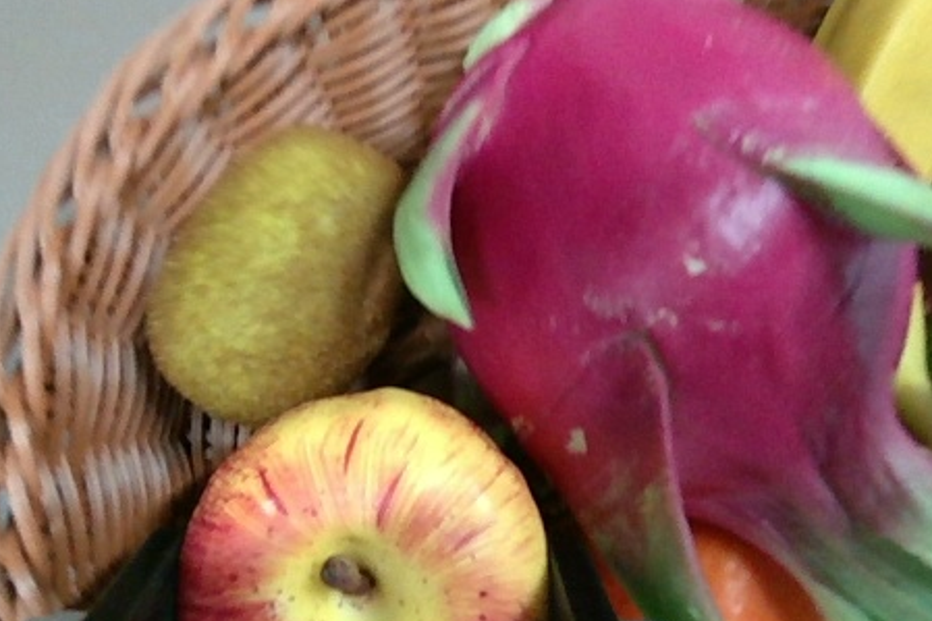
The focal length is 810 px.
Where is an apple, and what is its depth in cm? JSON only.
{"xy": [364, 588], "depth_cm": 13.7}
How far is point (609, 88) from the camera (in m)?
0.133
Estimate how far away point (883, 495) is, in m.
0.131
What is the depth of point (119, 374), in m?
0.172
